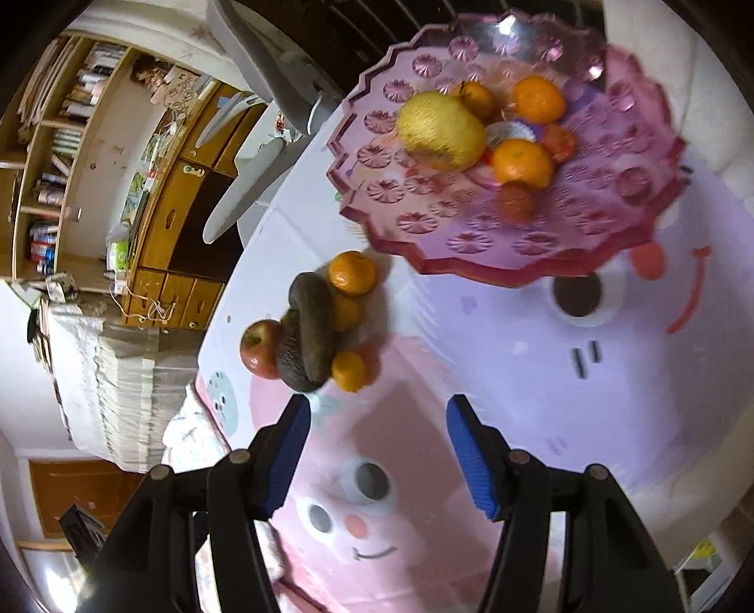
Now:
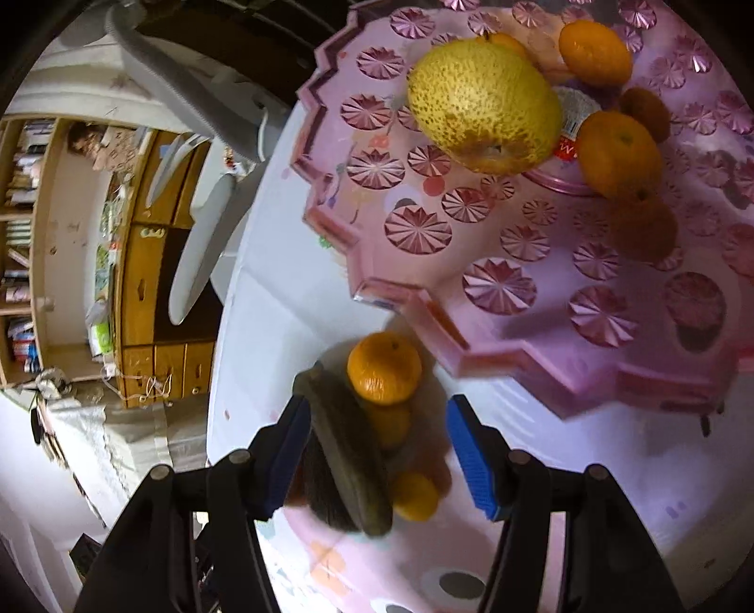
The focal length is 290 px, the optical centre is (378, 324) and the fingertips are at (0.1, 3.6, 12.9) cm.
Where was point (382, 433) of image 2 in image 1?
[340, 317]
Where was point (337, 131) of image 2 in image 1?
[359, 130]
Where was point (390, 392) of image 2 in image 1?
[351, 283]
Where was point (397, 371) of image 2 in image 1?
[358, 272]
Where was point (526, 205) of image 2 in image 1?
[458, 190]
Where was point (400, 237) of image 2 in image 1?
[374, 193]
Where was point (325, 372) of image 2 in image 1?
[315, 275]
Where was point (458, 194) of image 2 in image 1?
[416, 178]
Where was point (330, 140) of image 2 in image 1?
[354, 134]
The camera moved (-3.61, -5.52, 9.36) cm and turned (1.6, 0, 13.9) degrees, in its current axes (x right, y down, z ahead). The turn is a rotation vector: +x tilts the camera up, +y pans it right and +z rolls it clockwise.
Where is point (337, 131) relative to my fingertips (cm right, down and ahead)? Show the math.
Same point in image 1: (359, 130)
Lens distortion: too large to triangulate
Depth ~ 12.8 cm
Right of the camera ~ -2.2 cm
Down from the camera ~ -10.2 cm
Offset = (right, down, depth) - fingertips = (-2.2, -10.2, 12.8) - (0.1, 3.6, 12.9) = (-2.3, -13.8, -0.1) cm
Between the fingers? no
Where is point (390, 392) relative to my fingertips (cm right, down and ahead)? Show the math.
Same point in image 1: (351, 283)
Lens distortion: small
Without the rotation = (351, 283) rotated by (-1.6, 0, -13.9) degrees = (343, 299)
Disparity in y = 299 - 392 = -93 px
Pixels from centre = 299 - 324 = -25 px
Depth = (focal length * move down - pixels from centre * move ahead) / disparity = (290 * (-5.52) - (-25) * 9.36) / (-93) = (-1600.8 - (-234)) / (-93) = -1366.8 / (-93) = 14.7 cm
Right of the camera = (x - centre x) * depth / focal length = (390 - 378) * 14.7 / 290 = 0.6 cm
Down from the camera = (y - centre y) * depth / focal length = (392 - 324) * 14.7 / 290 = 3.4 cm
Offset = (right, down, depth) - fingertips = (0.6, 3.4, 14.7) - (0.1, 3.6, 12.9) = (0.5, -0.2, 1.8) cm
Between the fingers? no
